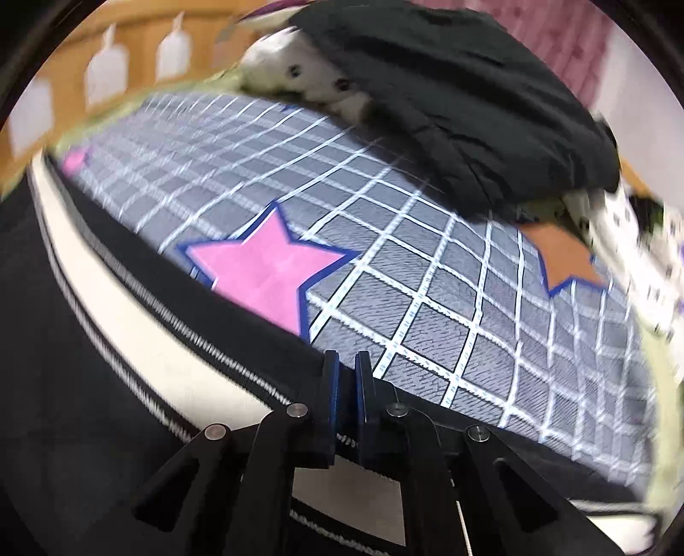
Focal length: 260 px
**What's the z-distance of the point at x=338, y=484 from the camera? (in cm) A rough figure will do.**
9 cm

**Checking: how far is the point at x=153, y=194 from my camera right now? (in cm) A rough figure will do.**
18 cm

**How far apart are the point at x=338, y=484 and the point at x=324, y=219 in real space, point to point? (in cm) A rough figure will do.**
17 cm

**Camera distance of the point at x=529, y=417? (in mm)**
127 mm

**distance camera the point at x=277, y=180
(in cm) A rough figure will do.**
22 cm

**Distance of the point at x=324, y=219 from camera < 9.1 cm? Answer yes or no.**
No

